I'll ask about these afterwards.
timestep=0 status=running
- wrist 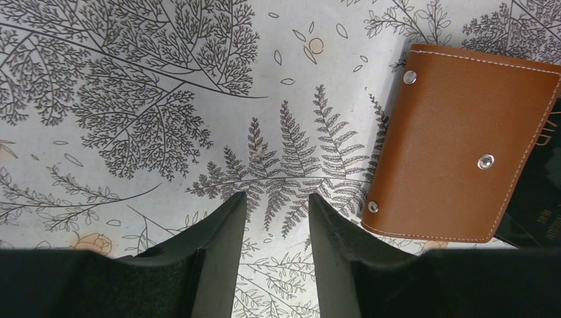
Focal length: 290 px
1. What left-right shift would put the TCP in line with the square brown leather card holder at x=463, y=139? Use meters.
Right: 0.097 meters.
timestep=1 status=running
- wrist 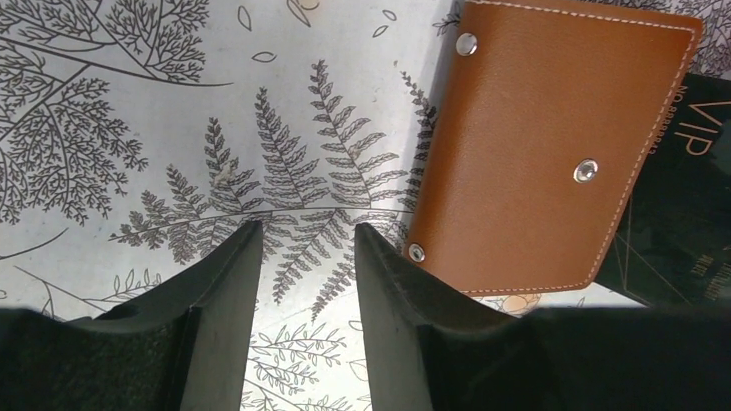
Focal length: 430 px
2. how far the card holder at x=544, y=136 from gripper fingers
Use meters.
0.083 meters.
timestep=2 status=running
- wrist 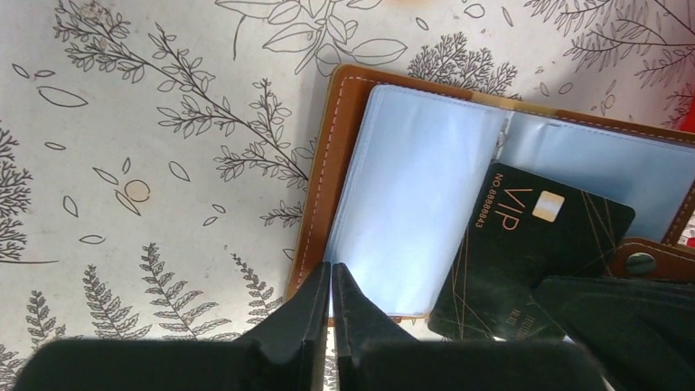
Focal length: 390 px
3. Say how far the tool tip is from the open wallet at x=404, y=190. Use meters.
0.041 meters.
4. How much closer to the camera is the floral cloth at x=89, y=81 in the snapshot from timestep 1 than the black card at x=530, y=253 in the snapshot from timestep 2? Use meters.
0.038 meters.
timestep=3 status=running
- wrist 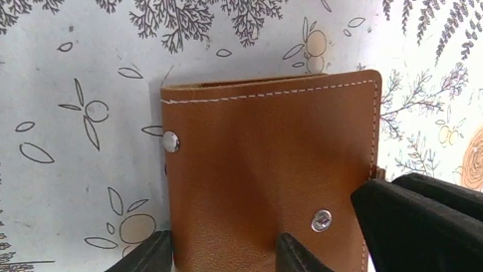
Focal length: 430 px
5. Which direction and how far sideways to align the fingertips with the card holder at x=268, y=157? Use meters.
Right: 0.015 meters.
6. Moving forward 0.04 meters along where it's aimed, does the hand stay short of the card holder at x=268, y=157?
No.
